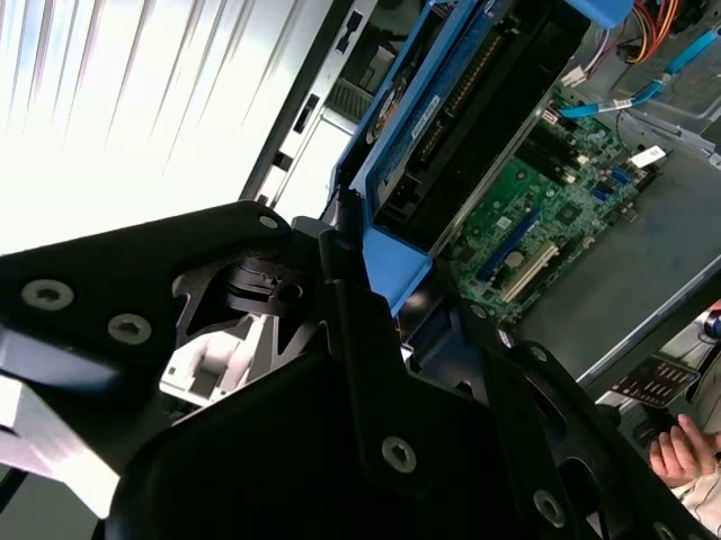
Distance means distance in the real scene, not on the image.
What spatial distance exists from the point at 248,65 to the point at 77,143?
0.205 meters

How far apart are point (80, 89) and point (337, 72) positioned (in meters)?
0.316

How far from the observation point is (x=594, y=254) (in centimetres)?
48.6

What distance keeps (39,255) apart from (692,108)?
406mm

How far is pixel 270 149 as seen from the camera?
0.965 feet

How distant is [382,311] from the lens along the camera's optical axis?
9.3 centimetres

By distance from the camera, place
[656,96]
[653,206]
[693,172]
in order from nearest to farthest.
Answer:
[656,96]
[693,172]
[653,206]

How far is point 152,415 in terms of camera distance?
0.218ft

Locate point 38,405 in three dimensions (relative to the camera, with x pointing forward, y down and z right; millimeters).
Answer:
(62, 19, -45)

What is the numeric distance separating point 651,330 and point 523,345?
1.039 ft

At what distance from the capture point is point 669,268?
389 mm

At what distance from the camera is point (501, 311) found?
54.6cm

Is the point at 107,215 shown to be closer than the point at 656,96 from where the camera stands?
No

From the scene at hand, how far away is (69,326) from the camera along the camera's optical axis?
2.45 inches

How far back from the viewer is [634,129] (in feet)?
1.412

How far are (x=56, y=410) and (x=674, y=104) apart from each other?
1.401ft

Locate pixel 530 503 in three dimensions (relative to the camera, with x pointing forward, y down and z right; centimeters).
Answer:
(6.9, 3.7, 2.7)

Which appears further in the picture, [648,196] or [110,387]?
[648,196]

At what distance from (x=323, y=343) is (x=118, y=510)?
1.85 inches

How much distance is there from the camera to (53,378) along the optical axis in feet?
0.203

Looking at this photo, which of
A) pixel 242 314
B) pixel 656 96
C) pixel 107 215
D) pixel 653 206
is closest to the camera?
pixel 242 314

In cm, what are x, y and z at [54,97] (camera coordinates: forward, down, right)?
(44.2, -17.1, -30.5)

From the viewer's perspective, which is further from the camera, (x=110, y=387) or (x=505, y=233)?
(x=505, y=233)
